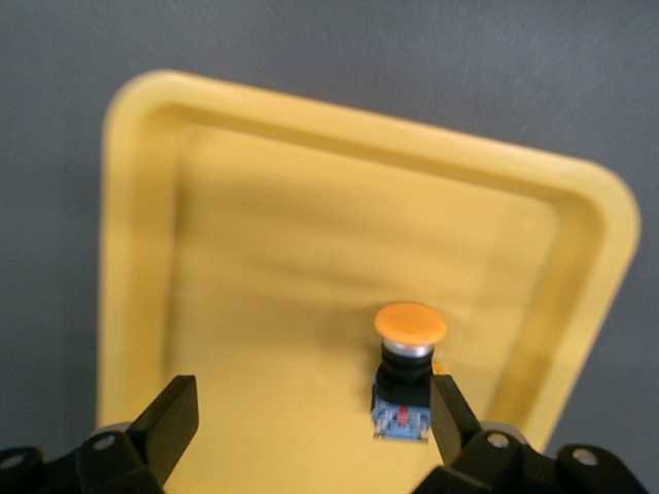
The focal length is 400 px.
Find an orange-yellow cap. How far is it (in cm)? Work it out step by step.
Position in the image: (406, 323)
Endpoints: (375, 324), (445, 324)
Apparent size = 445 - 375 = 70 px
Physical size ≈ 3.9 cm
Depth = focal length × physical size / apparent size = 400 × 3.9 / 70 = 22.3 cm
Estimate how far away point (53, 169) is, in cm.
24.5
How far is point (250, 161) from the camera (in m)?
0.23
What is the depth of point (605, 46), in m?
0.19
